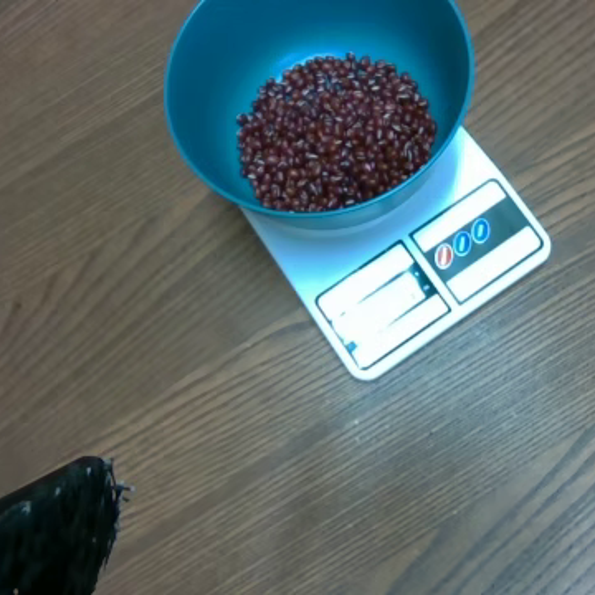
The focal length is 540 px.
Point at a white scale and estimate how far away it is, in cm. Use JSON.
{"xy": [395, 275], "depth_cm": 34.3}
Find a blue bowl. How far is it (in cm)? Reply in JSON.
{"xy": [245, 38], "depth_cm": 33.3}
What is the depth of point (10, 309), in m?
0.385
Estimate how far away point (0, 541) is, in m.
0.068
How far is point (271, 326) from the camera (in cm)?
36.3
